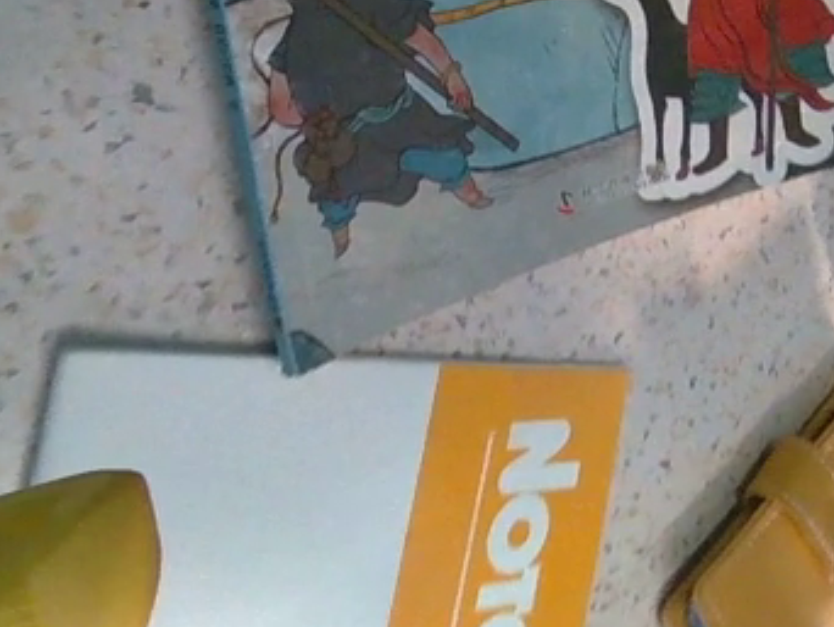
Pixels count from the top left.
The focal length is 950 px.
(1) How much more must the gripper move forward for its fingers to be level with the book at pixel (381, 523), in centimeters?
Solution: Roughly 7.5 centimeters.
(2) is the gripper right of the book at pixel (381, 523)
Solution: Yes.
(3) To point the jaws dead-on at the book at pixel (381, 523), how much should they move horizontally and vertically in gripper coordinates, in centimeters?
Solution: 2.4 centimeters left, 8.0 centimeters down.
